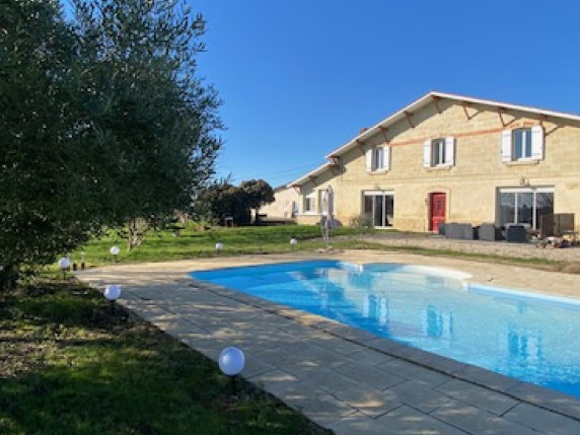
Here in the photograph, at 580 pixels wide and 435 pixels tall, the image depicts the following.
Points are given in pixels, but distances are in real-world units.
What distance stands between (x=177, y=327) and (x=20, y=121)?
4521mm

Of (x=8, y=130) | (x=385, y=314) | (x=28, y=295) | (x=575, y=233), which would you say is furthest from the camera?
(x=575, y=233)

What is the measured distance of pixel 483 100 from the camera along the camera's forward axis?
23.0 m

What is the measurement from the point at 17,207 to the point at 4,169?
661mm

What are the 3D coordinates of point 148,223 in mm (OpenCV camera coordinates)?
(-1630, 68, 4844)

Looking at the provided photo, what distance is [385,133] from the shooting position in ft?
90.1

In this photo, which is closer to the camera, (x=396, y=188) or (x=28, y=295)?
(x=28, y=295)

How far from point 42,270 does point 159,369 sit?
4085 mm

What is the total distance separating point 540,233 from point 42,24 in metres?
19.0

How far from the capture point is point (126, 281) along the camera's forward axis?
1047cm

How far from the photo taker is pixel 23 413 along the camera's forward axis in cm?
381

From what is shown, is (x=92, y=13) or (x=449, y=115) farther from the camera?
(x=449, y=115)

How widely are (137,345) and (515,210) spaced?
21.9 metres

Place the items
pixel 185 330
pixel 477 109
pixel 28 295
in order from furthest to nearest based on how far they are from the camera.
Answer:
pixel 477 109 → pixel 28 295 → pixel 185 330

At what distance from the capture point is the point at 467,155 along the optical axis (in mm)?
24048

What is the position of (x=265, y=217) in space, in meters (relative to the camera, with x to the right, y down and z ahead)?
(-2.27, -0.03, 37.55)

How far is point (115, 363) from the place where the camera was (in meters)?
5.12

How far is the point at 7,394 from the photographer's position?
4.13 m

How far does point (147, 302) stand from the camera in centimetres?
839

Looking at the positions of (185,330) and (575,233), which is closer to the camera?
(185,330)

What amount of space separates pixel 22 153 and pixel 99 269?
1010 cm

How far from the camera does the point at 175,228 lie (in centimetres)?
564

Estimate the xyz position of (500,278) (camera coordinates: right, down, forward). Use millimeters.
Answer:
(5751, 1663, 12538)
